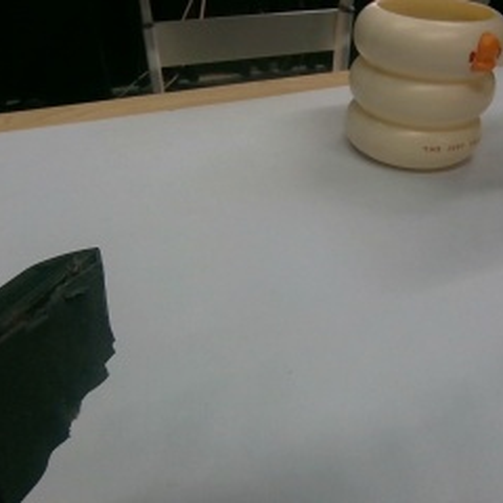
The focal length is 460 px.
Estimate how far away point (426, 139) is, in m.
0.31
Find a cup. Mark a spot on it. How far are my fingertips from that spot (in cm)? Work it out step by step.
Where the fingertips would meet: at (328, 282), depth: about 11.4 cm
Cup: at (424, 89), depth: about 29.2 cm
Forward = object depth - fingertip depth = 29.2 - 11.4 = 17.8 cm
Right of the fingertips: about 7.7 cm
Down from the fingertips: about -11.2 cm
Straight-line distance = sqrt(forward^2 + right^2 + down^2) = sqrt(17.8^2 + 7.7^2 + (-11.2)^2) = 22.4 cm
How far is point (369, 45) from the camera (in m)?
0.30
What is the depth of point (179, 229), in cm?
27.1
